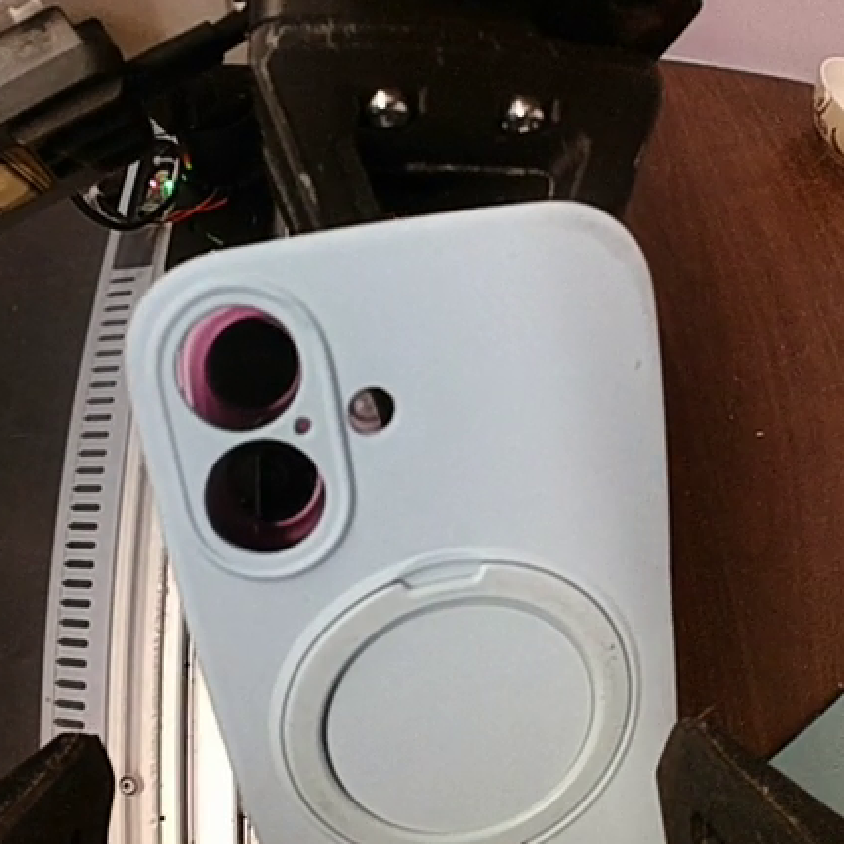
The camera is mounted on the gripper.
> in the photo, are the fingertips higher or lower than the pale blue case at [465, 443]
Lower
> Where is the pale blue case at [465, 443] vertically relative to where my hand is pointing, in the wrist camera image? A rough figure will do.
Up by 0.05 meters
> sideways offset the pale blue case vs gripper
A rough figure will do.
Right by 0.01 meters
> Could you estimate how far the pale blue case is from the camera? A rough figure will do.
Around 0.09 meters
